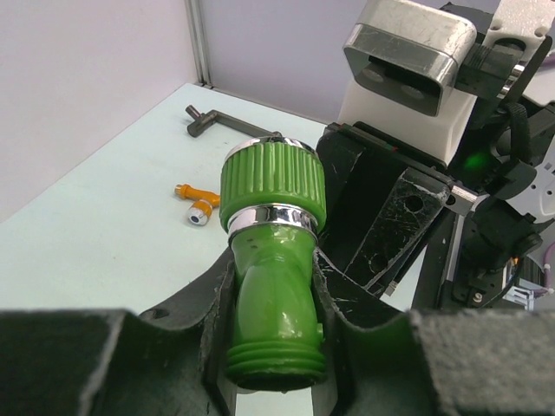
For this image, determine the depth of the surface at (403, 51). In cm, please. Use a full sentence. The estimated depth of the surface at (403, 51) from the camera is 11.8 cm.
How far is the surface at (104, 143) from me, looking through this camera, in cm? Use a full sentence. The estimated depth of the surface at (104, 143) from the camera is 74.6 cm.
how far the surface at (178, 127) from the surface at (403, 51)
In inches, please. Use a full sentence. The distance of the surface at (178, 127) from the surface at (403, 51) is about 29.3 in.
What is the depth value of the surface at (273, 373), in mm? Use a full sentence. Along the camera's viewing axis, the surface at (273, 373) is 78 mm out.
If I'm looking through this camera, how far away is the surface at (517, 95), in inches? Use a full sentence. The range from the camera to the surface at (517, 95) is 8.2 in.
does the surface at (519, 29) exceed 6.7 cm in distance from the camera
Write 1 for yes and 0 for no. 1
